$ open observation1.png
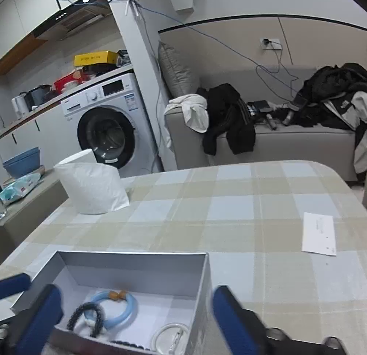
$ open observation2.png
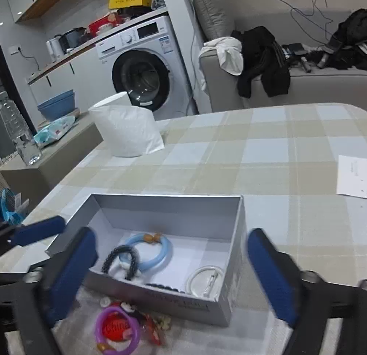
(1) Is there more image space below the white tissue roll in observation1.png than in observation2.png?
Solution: no
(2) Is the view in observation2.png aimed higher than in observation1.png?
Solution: no
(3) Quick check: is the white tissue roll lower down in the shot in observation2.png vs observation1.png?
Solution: no
